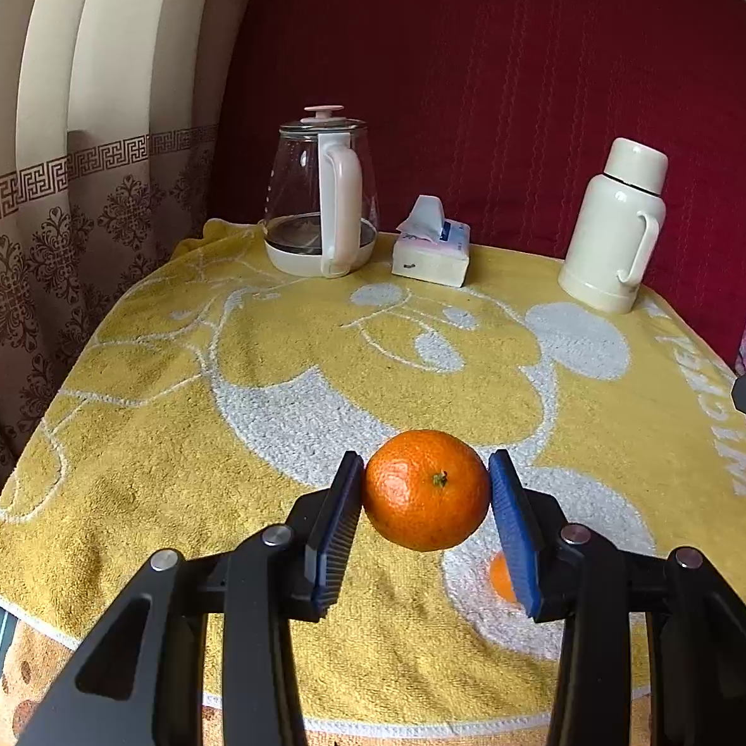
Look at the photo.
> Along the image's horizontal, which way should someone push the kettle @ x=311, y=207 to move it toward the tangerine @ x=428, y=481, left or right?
Right.
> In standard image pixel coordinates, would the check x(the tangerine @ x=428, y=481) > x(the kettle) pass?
Yes.
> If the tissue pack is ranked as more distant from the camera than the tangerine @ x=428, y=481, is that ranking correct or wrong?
Correct.
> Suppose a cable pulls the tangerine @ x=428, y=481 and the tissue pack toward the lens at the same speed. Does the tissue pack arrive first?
No.
